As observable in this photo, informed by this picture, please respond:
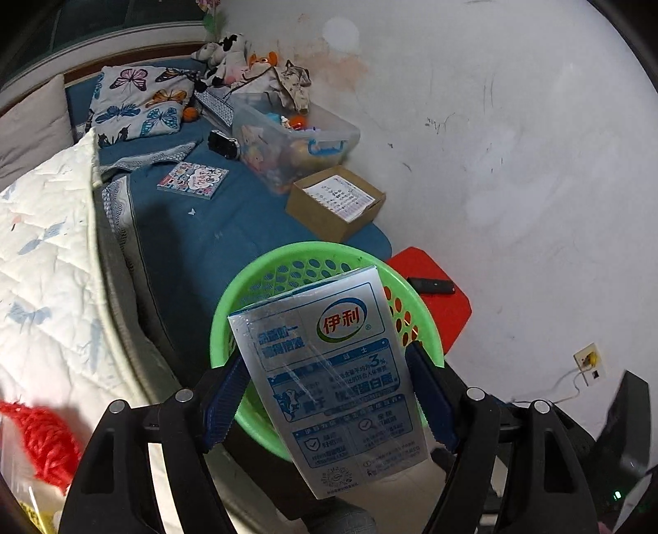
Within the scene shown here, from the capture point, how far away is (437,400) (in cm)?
7.7

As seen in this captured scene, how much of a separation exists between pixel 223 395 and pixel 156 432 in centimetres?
2.9

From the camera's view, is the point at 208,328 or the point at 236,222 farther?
the point at 236,222

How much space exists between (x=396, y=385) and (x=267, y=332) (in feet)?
0.192

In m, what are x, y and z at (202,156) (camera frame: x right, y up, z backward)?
(-0.486, 0.478, -0.809)

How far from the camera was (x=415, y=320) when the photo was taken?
12.85 inches

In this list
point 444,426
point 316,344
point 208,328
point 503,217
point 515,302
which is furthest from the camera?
point 515,302

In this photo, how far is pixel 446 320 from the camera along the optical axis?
0.588 m

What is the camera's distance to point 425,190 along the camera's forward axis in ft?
2.322

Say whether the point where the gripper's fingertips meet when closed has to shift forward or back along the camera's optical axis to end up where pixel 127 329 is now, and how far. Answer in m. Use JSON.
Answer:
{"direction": "forward", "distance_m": 0.040}

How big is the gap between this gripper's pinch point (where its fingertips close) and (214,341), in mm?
136

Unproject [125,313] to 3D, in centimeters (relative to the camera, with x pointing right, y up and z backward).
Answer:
(-20.3, -3.3, -19.1)

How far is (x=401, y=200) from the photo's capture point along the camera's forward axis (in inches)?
30.81

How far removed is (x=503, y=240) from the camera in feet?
1.923

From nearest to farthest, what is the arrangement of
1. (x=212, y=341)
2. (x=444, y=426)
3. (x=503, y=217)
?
(x=444, y=426) → (x=212, y=341) → (x=503, y=217)

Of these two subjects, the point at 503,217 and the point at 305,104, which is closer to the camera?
the point at 503,217

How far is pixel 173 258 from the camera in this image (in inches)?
21.49

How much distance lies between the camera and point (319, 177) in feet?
2.591

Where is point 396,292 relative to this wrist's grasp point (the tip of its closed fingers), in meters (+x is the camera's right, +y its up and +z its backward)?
(0.095, 0.017, -0.213)

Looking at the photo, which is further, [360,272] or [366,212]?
[366,212]

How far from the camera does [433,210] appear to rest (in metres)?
0.717

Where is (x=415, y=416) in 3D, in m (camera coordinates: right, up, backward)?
(0.040, -0.063, -0.099)

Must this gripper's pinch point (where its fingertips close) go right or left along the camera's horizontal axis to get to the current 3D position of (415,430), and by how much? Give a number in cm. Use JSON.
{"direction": "right", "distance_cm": 4.2}

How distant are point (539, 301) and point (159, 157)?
1.390 m

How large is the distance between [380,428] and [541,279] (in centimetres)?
73.3

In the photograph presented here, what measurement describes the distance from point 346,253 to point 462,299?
483 mm

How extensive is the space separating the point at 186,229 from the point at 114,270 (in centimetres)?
43.0
